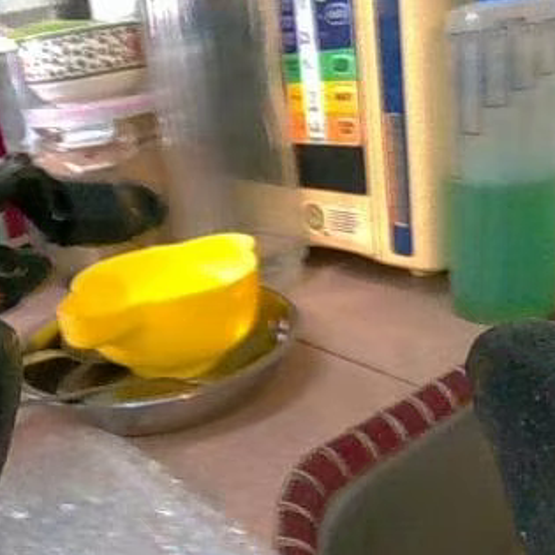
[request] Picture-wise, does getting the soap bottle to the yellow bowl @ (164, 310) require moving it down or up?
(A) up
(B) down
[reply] B
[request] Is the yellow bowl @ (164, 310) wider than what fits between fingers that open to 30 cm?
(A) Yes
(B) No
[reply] B
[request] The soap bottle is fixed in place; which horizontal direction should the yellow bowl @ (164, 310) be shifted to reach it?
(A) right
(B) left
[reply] A
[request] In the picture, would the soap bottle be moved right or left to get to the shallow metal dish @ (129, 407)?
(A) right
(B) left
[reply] B
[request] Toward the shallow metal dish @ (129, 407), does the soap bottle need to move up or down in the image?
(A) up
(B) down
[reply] B
